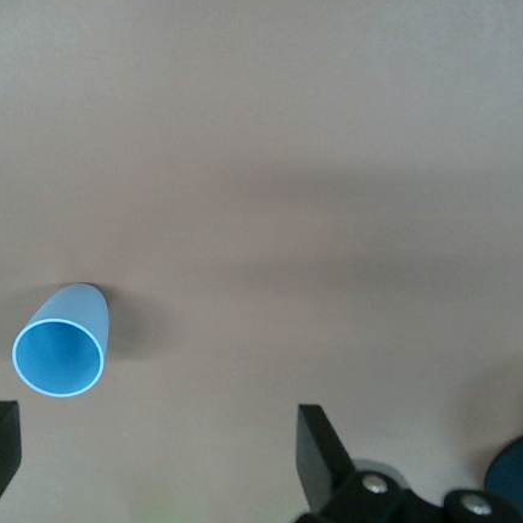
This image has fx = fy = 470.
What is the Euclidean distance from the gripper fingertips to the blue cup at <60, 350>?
33.4 cm
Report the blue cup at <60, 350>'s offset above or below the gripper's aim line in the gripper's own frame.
down 8.2 cm
